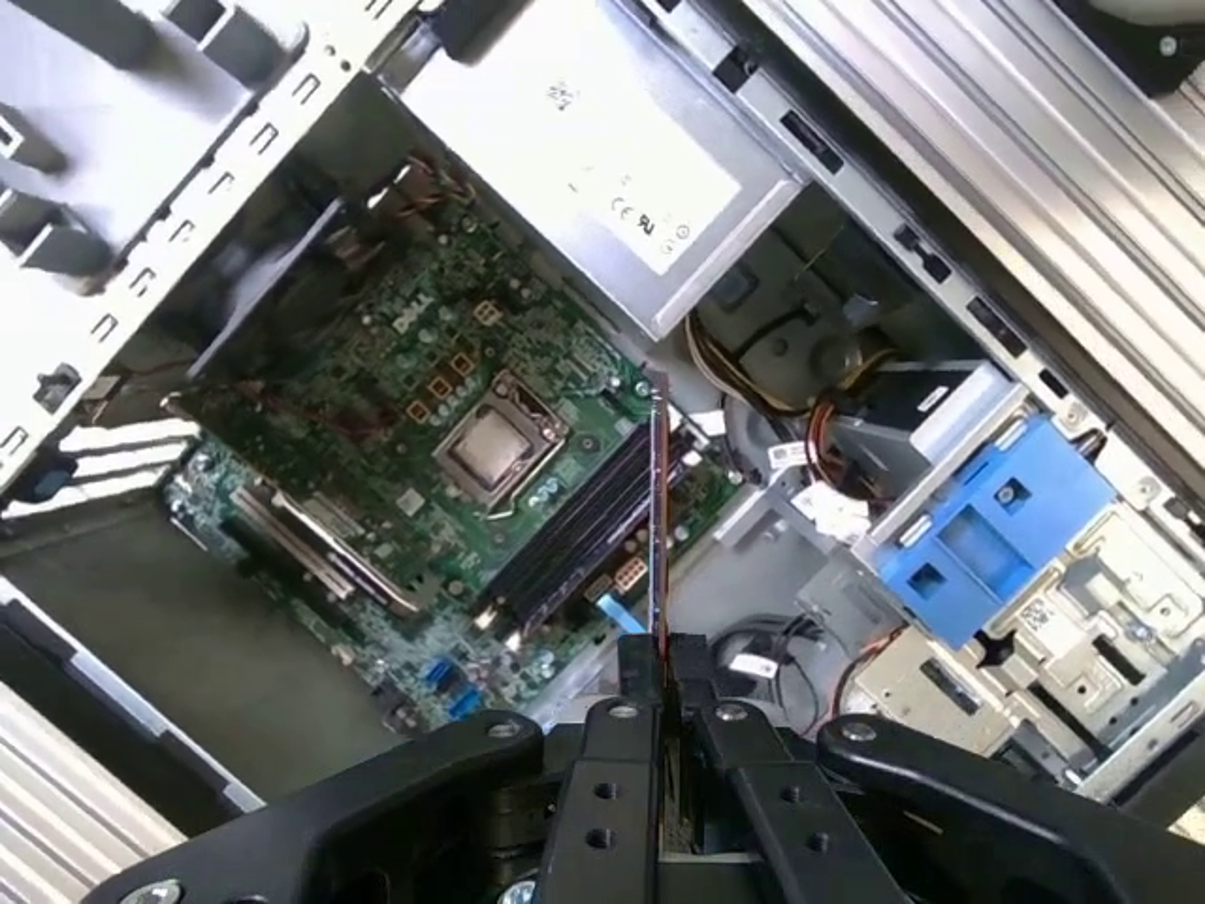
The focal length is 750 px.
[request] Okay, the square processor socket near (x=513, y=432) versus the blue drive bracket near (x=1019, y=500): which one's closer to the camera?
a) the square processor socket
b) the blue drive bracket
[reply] b
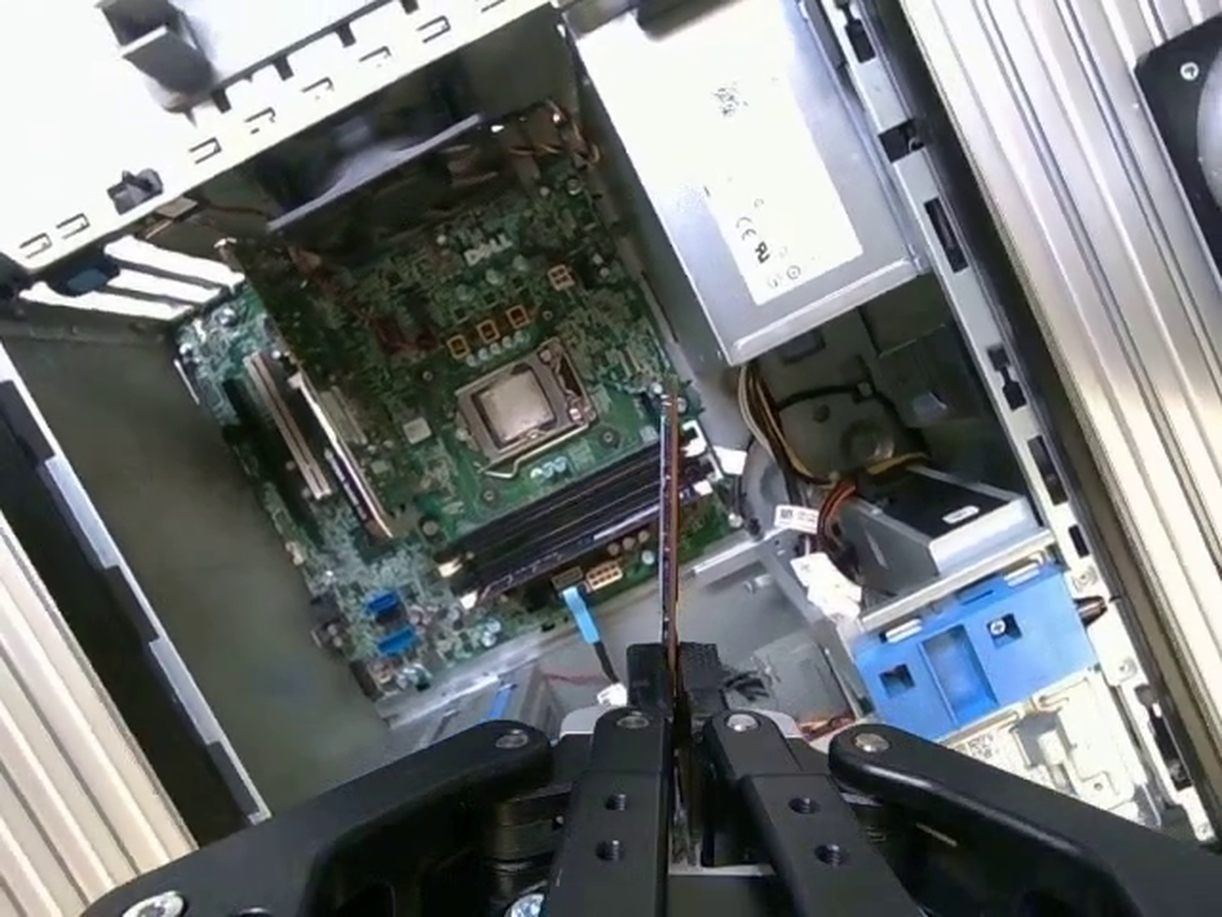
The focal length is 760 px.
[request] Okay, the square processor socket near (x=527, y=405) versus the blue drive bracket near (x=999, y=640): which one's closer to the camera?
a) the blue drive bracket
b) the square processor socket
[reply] a
